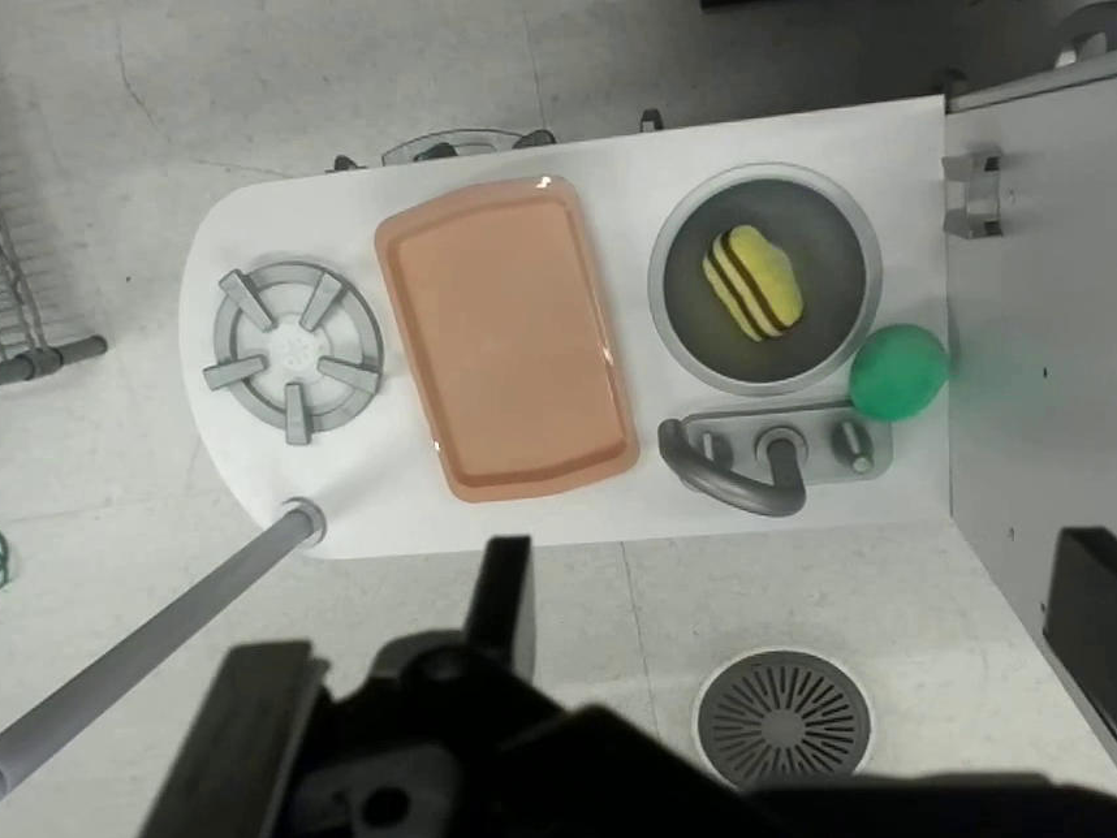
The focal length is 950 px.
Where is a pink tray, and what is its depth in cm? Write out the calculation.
Position in the image: (508, 337)
Edge pixels: (468, 187), (547, 494)
Apparent size = √((547 - 468)² + (494 - 187)²) = 317 px
True size ≈ 23.1 cm
Depth = focal length · true size / apparent size = 950 · 23.1 / 317 = 69.2 cm
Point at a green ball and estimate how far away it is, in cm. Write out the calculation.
Position in the image: (897, 372)
Edge pixels: (867, 420), (927, 330)
Apparent size = √((927 - 867)² + (420 - 330)²) = 108 px
True size ≈ 7.3 cm
Depth = focal length · true size / apparent size = 950 · 7.3 / 108 = 64.2 cm
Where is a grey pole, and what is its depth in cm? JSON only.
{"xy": [146, 649], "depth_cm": 56.9}
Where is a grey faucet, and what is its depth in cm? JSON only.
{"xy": [750, 492], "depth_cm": 56.8}
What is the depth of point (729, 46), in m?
1.067
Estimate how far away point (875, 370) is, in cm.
64.9
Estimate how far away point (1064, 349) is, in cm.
44.0
